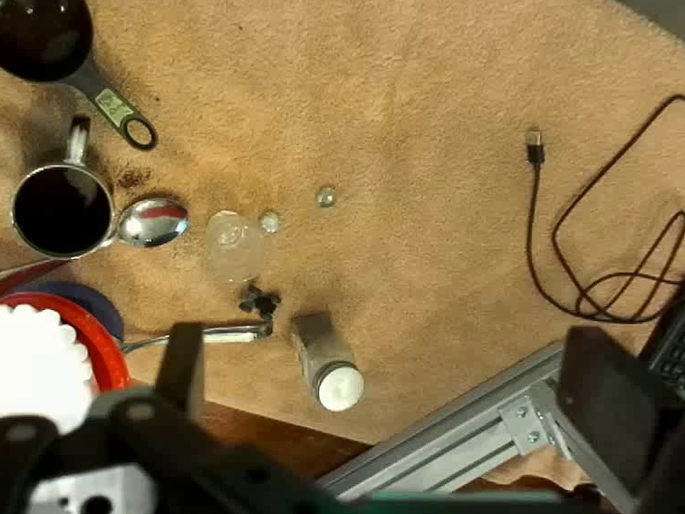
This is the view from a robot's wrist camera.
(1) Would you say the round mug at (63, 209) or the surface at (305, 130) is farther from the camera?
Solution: surface at (305, 130)
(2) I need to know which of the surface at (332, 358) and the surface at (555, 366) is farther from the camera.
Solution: surface at (555, 366)
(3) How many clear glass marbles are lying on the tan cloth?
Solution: There are two clear marbles on the cloth.
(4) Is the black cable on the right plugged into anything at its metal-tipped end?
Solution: No, the metal-tipped end is unplugged and lying loose on the cloth.
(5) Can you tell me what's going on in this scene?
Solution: Assorted household items are spread over a tan, carpet-like surface, seen from above. A dark measuring scoop, a metal mug, a spoon and a red-rimmed item with a white top are on the left, while a black cable lies on the right. A metal frame and dark gripper parts show along the bottom.
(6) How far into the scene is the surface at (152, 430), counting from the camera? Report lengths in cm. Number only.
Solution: 10.5
